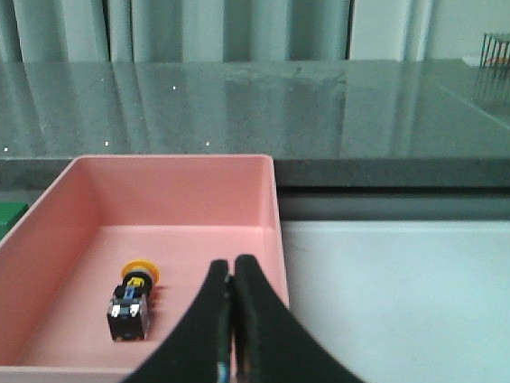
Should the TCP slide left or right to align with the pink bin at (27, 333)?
Left, judging by the image.
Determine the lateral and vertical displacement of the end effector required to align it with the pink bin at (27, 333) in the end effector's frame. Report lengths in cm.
It's 18.7 centimetres left and 21.0 centimetres down in the gripper's frame.
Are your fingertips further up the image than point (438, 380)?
Yes.
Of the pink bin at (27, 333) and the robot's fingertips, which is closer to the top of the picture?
The robot's fingertips are nearer the top of the picture than the pink bin at (27, 333).
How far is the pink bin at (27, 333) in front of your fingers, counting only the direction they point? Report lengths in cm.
The pink bin at (27, 333): 22.8 centimetres.
